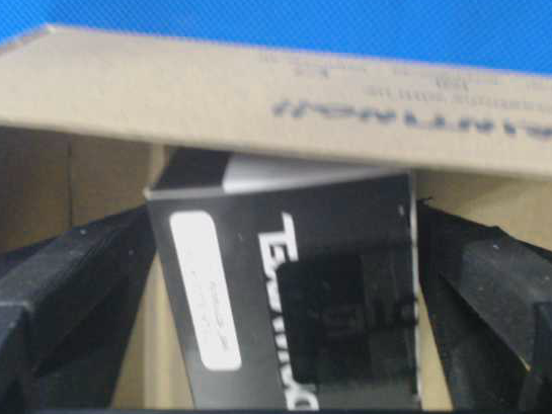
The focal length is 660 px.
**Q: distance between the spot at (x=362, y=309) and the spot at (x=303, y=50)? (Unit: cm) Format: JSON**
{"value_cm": 7.8}

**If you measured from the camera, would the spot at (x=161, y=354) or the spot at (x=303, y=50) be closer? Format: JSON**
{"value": "spot at (x=303, y=50)"}

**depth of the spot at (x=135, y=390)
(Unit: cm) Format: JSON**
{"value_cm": 20.9}

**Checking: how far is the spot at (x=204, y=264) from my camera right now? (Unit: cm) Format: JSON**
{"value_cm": 12.7}

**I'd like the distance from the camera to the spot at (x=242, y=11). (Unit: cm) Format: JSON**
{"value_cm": 16.0}

